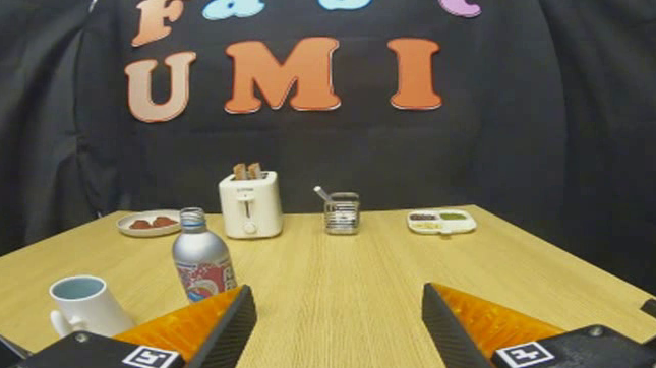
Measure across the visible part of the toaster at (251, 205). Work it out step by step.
Physical size ~ 14.0 cm
Edge pixels: (221, 210), (280, 202)
Size in pixels = sqrt((280 - 221)**2 + (210 - 202)**2) = 60 px
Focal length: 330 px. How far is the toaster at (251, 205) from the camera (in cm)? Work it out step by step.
Distance from the camera = focal length * physical size / size in pixels = 330 * 14.0 / 60 = 77.0 cm
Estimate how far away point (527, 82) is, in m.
0.889
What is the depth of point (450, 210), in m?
0.873
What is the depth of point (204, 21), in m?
0.947
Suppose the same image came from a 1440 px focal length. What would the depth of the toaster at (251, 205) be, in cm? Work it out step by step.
Distance from the camera = focal length * physical size / size in pixels = 1440 * 14.0 / 60 = 336.0 cm
